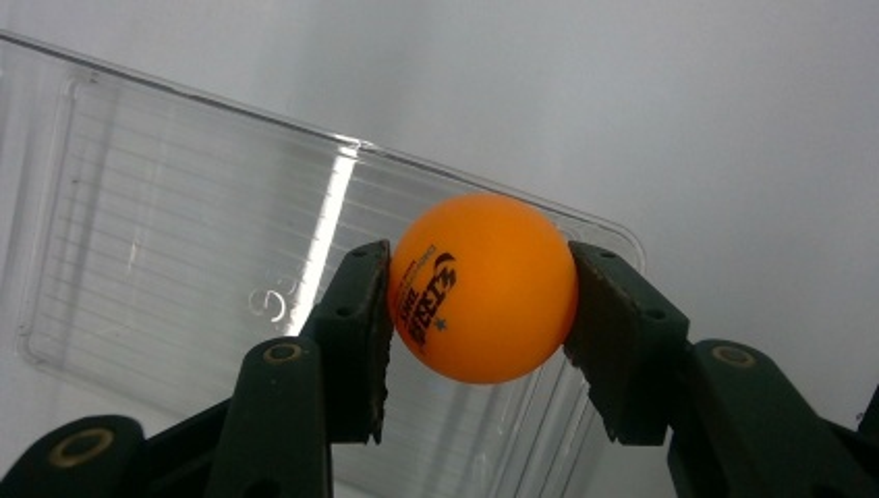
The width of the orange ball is 3 centimetres.
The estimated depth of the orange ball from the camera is 7 centimetres.
